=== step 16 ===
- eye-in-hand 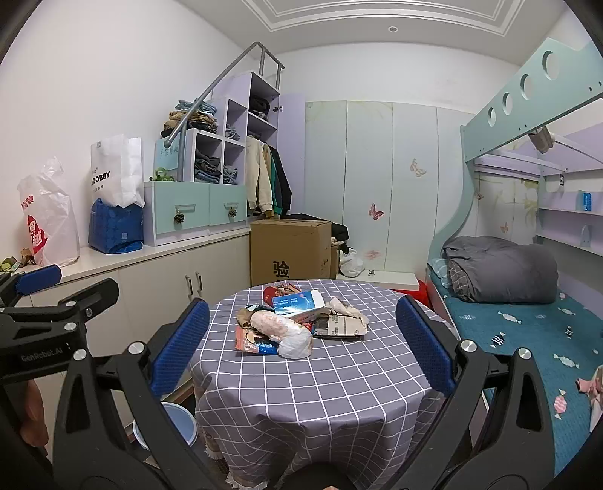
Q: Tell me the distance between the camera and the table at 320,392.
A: 11.1 inches
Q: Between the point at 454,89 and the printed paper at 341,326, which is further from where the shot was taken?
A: the point at 454,89
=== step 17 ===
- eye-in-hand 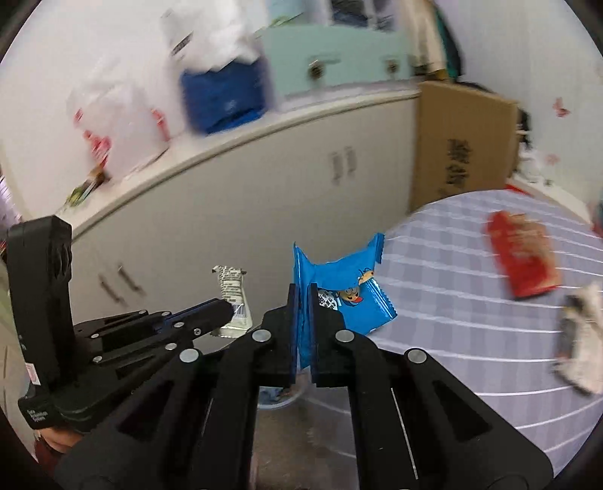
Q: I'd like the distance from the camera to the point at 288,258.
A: 31.9 inches
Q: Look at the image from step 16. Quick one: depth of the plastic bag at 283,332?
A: 15.4 inches
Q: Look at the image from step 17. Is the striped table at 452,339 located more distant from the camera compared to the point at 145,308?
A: no
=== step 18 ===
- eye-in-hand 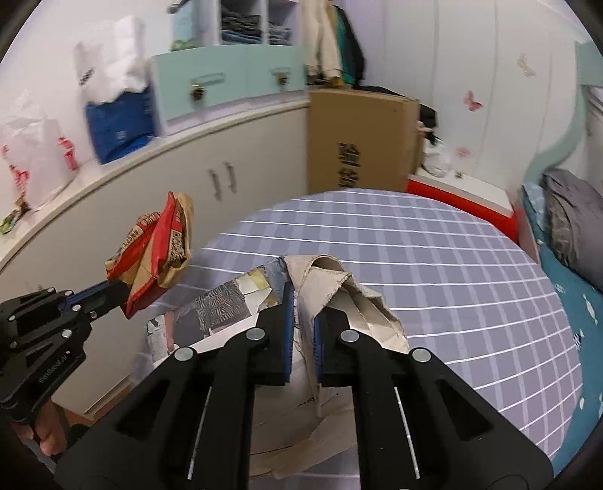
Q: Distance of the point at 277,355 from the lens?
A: 2.8 inches
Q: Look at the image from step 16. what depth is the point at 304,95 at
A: 72.4 inches
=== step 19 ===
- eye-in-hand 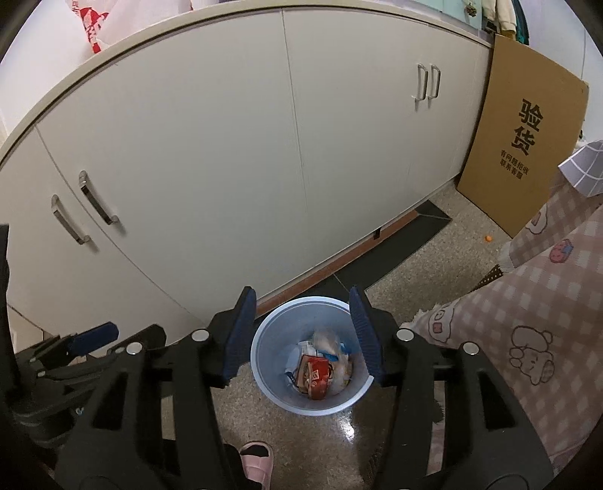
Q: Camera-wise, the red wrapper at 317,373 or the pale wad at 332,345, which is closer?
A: the red wrapper
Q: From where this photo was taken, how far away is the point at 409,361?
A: 2.4 inches
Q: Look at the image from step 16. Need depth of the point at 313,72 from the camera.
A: 73.7 inches
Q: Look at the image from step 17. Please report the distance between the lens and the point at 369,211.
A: 38.7 inches
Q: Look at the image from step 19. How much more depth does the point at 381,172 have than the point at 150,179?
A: 12.0 inches
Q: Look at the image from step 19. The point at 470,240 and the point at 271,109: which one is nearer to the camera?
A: the point at 271,109
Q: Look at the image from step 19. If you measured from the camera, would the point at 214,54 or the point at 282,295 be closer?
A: the point at 214,54
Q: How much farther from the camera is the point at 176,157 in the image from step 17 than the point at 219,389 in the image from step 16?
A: 8.6 inches
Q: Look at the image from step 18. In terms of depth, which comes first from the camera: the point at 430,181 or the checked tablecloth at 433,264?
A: the checked tablecloth at 433,264
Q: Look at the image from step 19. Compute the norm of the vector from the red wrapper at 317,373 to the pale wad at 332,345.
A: 4.0 inches
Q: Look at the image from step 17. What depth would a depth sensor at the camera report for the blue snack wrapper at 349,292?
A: 6.0 inches
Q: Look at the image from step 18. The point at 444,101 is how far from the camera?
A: 42.9 inches
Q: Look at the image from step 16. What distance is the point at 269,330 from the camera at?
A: 15.6 inches
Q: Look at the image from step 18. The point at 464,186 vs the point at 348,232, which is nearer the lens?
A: the point at 348,232
